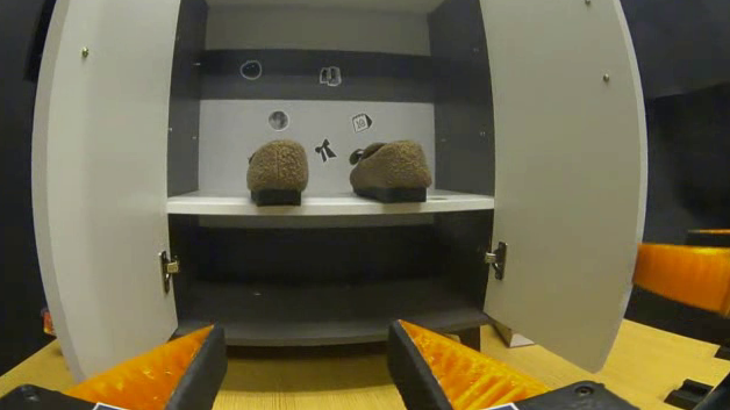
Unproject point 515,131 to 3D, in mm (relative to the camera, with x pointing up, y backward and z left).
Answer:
(109, -479, -212)

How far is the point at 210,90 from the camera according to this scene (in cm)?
67.7

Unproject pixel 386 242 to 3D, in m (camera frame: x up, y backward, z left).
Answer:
(-0.087, -0.756, -0.045)

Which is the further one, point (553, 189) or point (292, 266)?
point (292, 266)

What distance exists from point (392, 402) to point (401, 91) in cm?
67.7

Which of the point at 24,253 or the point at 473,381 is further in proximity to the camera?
the point at 24,253

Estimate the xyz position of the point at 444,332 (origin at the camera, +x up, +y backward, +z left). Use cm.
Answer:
(-21.7, -51.8, -12.2)

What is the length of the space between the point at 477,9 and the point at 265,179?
0.480m

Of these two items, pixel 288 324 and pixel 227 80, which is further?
pixel 227 80

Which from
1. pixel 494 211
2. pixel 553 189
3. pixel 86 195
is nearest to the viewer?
pixel 86 195

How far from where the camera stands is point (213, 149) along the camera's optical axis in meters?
0.709

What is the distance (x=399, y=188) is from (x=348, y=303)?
0.265 metres

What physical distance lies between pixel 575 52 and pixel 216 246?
0.691 metres

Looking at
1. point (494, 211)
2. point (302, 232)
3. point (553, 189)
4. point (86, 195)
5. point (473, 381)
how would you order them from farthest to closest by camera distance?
point (302, 232) > point (494, 211) > point (553, 189) > point (86, 195) > point (473, 381)

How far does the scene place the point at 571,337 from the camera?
0.359m

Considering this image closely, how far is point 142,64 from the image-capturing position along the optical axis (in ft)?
1.014

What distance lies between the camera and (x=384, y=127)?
0.779 m

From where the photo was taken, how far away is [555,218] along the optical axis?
407mm

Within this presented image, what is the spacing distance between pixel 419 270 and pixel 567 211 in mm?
443

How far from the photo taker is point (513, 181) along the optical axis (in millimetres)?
494

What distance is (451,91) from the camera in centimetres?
69.2

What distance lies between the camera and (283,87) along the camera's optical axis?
2.333ft

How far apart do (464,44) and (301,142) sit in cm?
39.4
